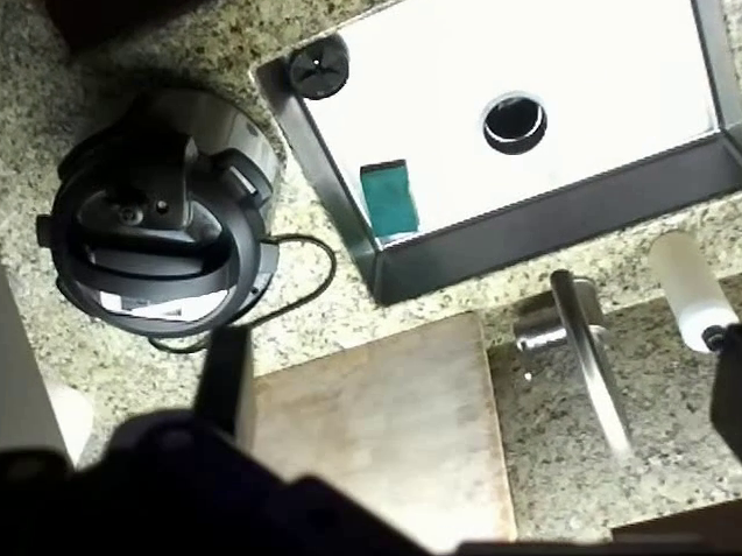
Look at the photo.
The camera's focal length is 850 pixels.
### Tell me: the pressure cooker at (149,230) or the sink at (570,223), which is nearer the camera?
pressure cooker

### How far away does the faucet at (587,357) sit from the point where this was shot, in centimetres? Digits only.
83

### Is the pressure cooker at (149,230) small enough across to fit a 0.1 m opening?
No

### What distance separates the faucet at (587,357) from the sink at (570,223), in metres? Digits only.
0.40

